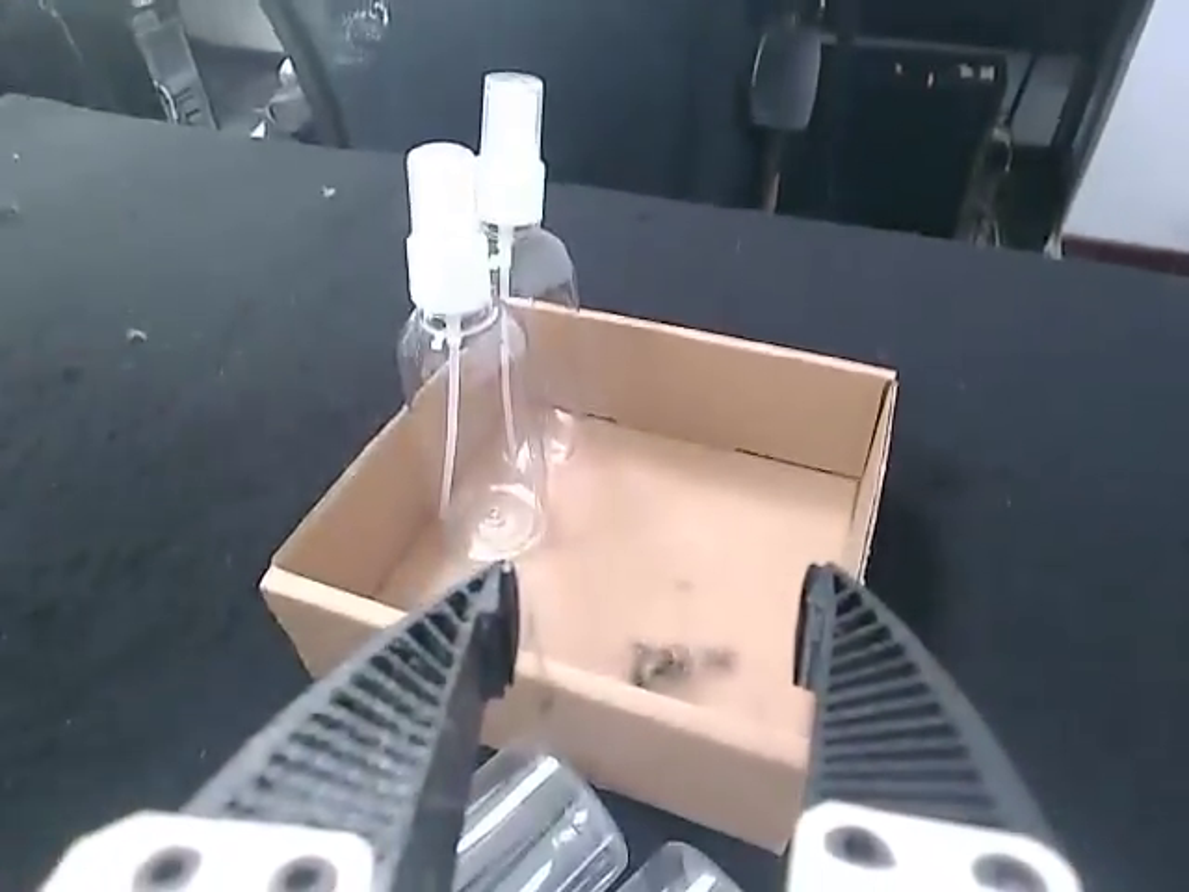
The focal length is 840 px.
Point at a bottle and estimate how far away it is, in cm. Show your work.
Pixel: (465, 352)
Edges: (400, 363), (524, 340)
Span in pixels = √((524 - 400)² + (363 - 340)²) = 126 px
Real span ≈ 3.9 cm
Depth = focal length × real span / span in pixels = 840 × 3.9 / 126 = 26.0 cm
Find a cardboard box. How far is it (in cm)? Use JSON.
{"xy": [725, 469], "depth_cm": 30.9}
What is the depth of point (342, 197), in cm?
47.1
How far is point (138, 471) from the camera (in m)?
0.336
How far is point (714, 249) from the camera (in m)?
0.413
